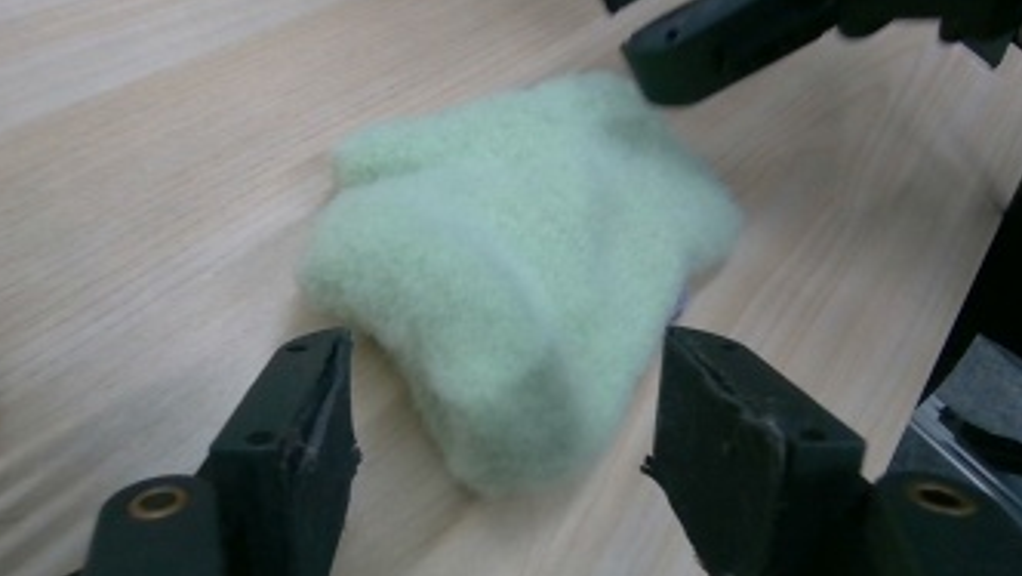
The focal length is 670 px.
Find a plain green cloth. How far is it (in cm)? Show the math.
Location: (521, 226)
Opposite edges: (415, 120), (633, 384)
Apparent size = √((633 − 415)² + (384 − 120)²) = 342 px
Real size ≈ 7.3 cm
Depth = focal length × real size / apparent size = 670 × 7.3 / 342 = 14.3 cm
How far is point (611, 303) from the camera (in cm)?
13.4
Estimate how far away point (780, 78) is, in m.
0.237
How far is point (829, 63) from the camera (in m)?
0.252
